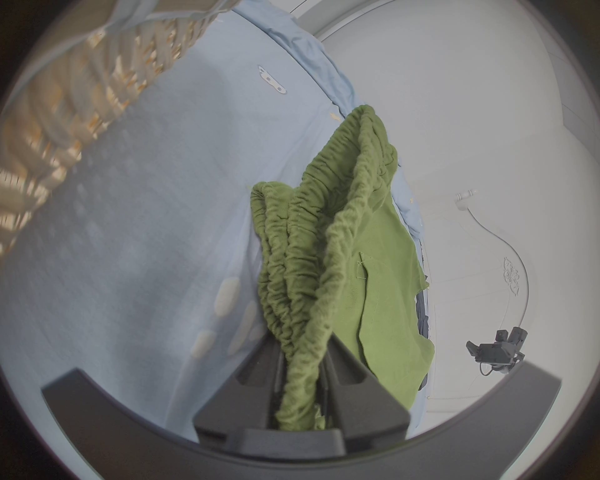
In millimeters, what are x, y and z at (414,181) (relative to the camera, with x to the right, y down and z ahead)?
(1194, -613, 1419)

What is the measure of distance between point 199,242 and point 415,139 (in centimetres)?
178.5

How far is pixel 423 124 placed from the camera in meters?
1.002

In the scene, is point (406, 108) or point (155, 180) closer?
point (155, 180)

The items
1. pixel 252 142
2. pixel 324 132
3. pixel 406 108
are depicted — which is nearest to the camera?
pixel 252 142

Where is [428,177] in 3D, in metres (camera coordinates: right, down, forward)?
(1.272, -0.617, 1.278)

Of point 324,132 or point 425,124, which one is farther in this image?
point 425,124

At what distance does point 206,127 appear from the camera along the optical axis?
2.88 inches

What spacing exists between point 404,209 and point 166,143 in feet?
2.476

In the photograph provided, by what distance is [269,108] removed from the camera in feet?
0.410

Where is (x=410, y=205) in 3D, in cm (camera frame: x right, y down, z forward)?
(47.9, -15.3, 61.0)

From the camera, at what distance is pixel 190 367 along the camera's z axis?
43 millimetres

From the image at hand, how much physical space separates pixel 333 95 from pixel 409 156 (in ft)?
4.634

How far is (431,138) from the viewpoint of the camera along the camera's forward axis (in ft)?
3.493

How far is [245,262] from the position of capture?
7.3 cm

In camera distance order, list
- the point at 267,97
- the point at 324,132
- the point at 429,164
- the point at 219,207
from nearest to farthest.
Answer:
the point at 219,207 → the point at 267,97 → the point at 324,132 → the point at 429,164

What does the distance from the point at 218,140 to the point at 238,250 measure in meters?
0.065

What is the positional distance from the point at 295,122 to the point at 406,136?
5.251 ft

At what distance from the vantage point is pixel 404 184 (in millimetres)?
581

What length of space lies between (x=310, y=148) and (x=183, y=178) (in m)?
0.135

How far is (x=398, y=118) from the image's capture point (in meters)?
1.041

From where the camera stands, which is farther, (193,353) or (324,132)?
(324,132)

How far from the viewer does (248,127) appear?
0.322 feet
